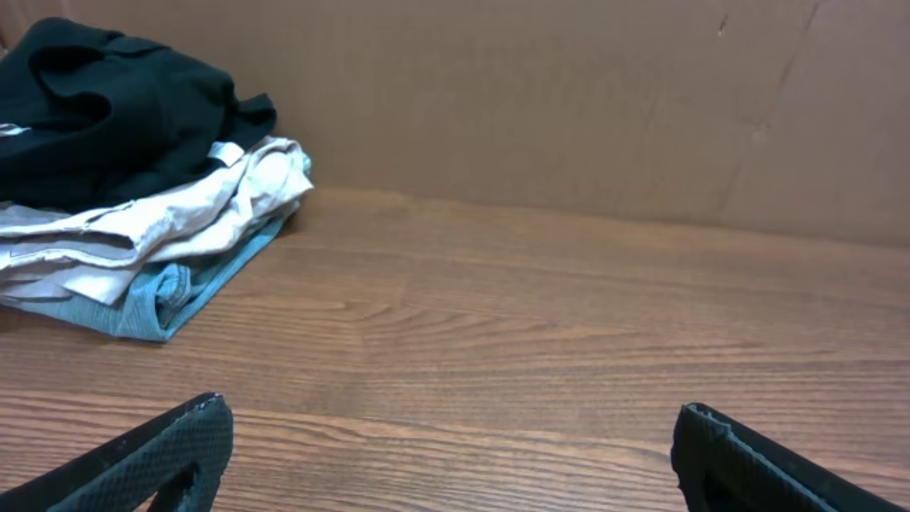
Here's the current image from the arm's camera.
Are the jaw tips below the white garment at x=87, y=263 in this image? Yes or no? yes
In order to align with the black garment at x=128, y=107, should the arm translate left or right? left
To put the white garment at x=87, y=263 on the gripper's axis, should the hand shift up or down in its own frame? down
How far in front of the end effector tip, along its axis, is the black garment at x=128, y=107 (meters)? 0.273m
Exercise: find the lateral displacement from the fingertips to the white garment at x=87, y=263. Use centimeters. left by 24.2cm
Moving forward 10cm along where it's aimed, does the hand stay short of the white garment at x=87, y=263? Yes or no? yes
